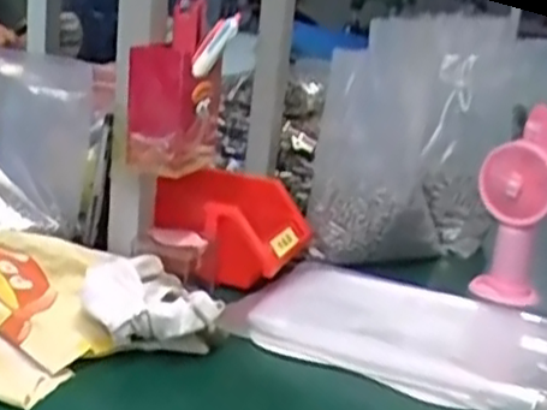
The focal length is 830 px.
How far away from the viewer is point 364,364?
62.8cm

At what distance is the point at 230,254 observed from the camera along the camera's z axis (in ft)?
2.466

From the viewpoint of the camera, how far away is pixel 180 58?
651 millimetres

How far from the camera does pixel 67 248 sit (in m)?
0.675

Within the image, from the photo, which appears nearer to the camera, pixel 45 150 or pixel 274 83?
pixel 45 150

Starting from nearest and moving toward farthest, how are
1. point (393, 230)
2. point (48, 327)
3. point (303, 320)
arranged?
point (48, 327)
point (303, 320)
point (393, 230)

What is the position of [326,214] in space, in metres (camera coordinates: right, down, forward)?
(0.053, 0.010, 0.847)

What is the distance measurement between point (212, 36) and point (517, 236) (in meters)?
0.347

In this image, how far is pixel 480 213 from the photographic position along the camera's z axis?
38.80 inches

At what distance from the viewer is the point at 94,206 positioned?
74.1 cm

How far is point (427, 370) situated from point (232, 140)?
1.752ft

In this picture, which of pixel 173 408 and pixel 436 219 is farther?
pixel 436 219

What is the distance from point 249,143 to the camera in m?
1.048

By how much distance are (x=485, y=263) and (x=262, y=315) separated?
38.4cm

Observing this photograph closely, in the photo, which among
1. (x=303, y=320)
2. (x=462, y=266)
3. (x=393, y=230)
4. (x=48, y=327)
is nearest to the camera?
(x=48, y=327)

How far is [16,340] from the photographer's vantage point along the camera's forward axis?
1.918 feet

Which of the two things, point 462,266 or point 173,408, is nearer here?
point 173,408

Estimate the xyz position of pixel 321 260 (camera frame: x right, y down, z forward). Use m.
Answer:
(0.049, 0.057, 0.857)

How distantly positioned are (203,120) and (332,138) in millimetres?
405

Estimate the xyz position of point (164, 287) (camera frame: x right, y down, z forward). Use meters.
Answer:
(-0.086, 0.065, 0.650)

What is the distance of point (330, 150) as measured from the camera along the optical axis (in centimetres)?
110.9

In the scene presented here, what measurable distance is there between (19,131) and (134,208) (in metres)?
0.115

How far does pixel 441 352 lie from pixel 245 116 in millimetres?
505
